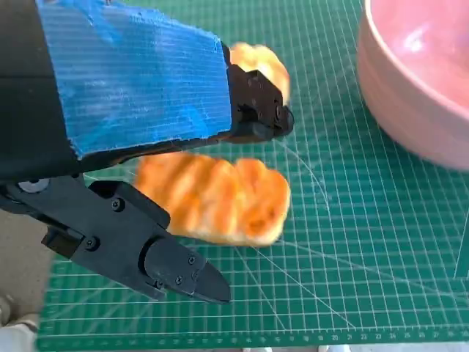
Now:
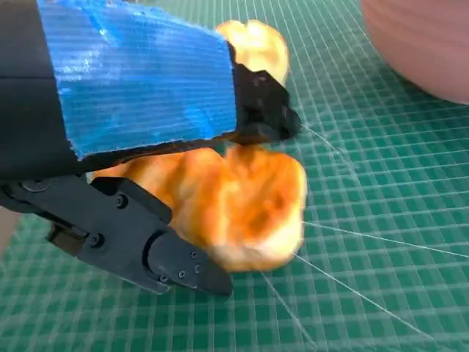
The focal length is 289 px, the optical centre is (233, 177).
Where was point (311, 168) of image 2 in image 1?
[296, 195]
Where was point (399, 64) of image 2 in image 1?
[377, 120]
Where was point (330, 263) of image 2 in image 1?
[300, 276]
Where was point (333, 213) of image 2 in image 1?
[307, 236]
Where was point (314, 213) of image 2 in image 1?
[293, 236]
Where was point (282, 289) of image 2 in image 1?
[268, 293]
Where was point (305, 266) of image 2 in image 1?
[285, 277]
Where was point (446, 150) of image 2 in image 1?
[395, 190]
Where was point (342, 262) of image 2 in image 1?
[311, 276]
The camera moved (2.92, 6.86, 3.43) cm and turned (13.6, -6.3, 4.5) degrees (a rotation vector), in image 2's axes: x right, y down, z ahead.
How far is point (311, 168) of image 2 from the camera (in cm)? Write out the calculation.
Same point in image 1: (296, 195)
Lens distortion: small
Corrected for the turn = (296, 195) rotated by (-13.6, 6.3, -4.5) degrees = (338, 261)
Disparity in y = 261 − 168 = 93 px
Pixels from centre = 261 − 177 = 84 px
Depth = (focal length × move down − pixels from centre × move ahead) / disparity = (289 × 6.86 − 84 × 3.43) / 93 = (1982.54 − 288.12) / 93 = 1694.42 / 93 = 18.2 cm
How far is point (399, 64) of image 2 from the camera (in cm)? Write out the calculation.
Same point in image 1: (377, 120)
Lens distortion: small
Corrected for the turn = (377, 120) rotated by (-13.6, 6.3, -4.5) degrees = (413, 175)
Disparity in y = 175 − 64 = 111 px
Pixels from centre = 175 − 177 = -2 px
Depth = (focal length × move down − pixels from centre × move ahead) / disparity = (289 × 6.86 − (-2) × 3.43) / 111 = (1982.54 − (-6.86)) / 111 = 1989.4 / 111 = 17.9 cm
